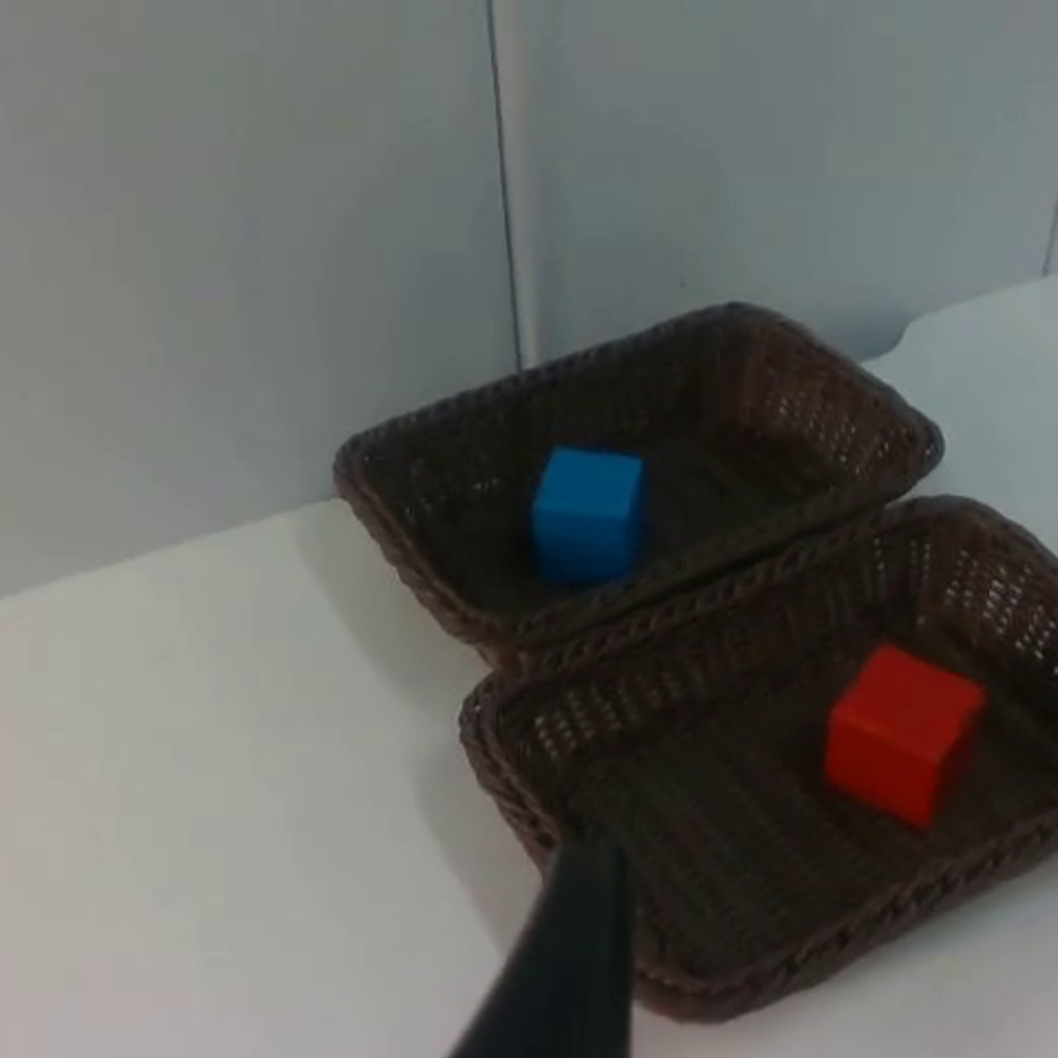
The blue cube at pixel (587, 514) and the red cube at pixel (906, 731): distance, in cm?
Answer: 19.6 centimeters
